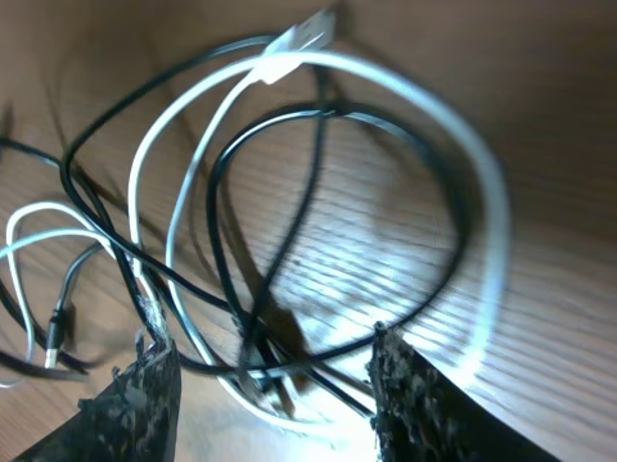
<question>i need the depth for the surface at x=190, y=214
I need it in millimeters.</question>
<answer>Approx. 173 mm.</answer>
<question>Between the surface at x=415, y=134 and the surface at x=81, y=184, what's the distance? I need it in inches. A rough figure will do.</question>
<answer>Approx. 6 in.</answer>
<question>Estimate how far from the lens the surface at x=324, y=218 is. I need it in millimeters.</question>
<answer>Approx. 149 mm.</answer>
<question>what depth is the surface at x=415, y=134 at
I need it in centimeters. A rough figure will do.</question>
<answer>Approx. 13 cm.</answer>
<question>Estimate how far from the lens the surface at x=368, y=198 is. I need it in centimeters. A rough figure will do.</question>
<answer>Approx. 14 cm.</answer>
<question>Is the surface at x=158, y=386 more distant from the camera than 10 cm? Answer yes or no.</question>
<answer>No.</answer>
